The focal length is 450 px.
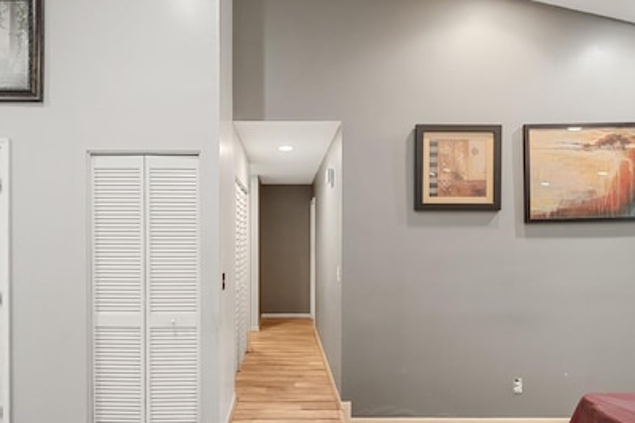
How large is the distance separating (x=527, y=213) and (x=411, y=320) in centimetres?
118

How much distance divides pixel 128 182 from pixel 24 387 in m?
1.46

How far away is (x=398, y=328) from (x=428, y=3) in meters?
2.46

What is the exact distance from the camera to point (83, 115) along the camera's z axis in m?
2.80

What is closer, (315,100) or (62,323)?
(62,323)

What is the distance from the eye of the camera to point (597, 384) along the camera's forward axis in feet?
11.4

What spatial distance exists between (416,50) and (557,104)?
3.74 ft

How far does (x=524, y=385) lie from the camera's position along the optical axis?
343 centimetres

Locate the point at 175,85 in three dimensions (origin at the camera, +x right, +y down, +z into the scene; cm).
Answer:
(-91, -80, 286)

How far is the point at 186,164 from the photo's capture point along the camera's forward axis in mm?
2873

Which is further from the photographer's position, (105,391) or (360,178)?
(360,178)

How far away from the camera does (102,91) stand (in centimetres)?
282

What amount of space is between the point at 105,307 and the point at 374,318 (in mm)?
1925

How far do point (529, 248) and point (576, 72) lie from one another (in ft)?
4.51

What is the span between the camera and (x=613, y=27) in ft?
12.0

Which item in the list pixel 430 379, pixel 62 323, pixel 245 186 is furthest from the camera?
pixel 245 186

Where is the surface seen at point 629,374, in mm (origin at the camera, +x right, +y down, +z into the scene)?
(2346, 1250, 3497)

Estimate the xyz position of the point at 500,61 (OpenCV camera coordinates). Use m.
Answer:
(1.36, -1.12, 3.58)

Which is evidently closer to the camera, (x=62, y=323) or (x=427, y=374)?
(x=62, y=323)

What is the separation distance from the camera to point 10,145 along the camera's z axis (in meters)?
2.75

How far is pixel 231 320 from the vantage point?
3.49 meters

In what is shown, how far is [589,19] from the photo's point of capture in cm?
364

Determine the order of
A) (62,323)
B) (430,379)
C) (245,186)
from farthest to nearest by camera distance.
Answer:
(245,186)
(430,379)
(62,323)
